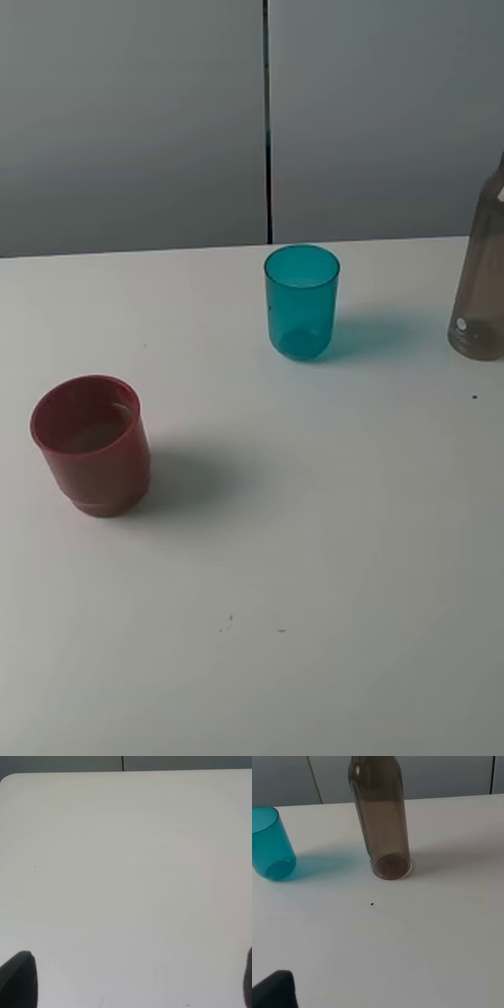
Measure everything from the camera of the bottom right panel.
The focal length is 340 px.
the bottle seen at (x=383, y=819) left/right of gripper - Left.
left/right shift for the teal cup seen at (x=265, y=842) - Left: 20.6 centimeters.
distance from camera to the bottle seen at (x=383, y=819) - 45.1 centimeters.
